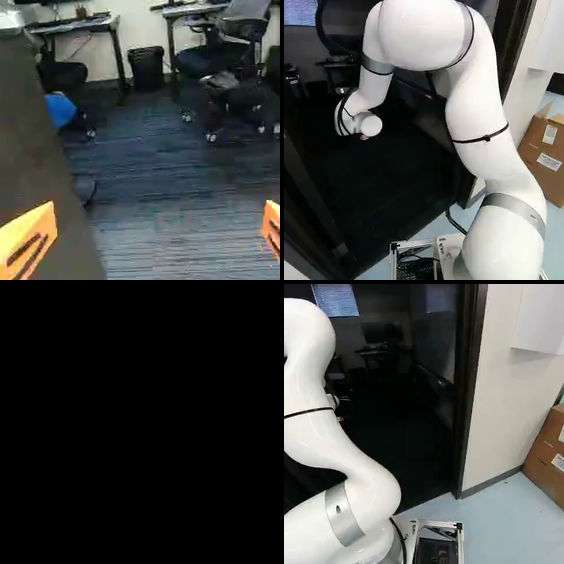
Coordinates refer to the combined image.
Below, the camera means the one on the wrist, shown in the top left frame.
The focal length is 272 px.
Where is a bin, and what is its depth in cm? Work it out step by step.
Location: (146, 67)
Opposite edges: (132, 69), (162, 69)
Size in pixels = 162 - 132 = 30 px
Physical size ≈ 31.7 cm
Distance = focal length * physical size / size in pixels = 272 * 31.7 / 30 = 287.4 cm
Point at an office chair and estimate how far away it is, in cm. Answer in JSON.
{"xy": [240, 6], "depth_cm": 174.6}
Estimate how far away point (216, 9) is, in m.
2.221
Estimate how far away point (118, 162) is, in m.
1.812
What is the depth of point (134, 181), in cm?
162.7
